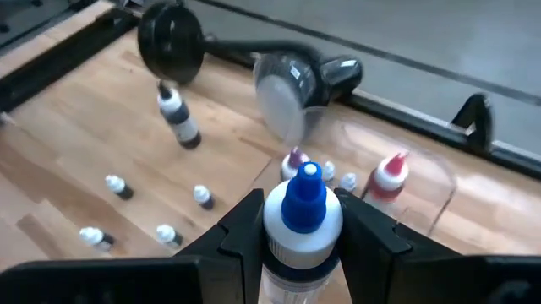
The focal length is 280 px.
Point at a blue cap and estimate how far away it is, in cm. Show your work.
Position in the image: (305, 199)
Edges: (284, 197), (325, 197)
Size in pixels = 325 - 284 = 41 px
Real size ≈ 1.2 cm
Distance = focal length · real size / size in pixels = 280 · 1.2 / 41 = 8.2 cm
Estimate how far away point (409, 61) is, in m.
1.737
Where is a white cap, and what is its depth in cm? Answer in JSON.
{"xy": [90, 235], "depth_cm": 31.6}
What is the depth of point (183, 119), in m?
0.373
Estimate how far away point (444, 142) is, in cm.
39.3
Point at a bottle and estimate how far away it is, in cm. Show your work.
Position in the image: (173, 106)
Edges: (166, 121), (187, 108)
Size in pixels = √((187 - 166)² + (121 - 108)²) = 25 px
Real size ≈ 3.2 cm
Distance = focal length · real size / size in pixels = 280 · 3.2 / 25 = 35.8 cm
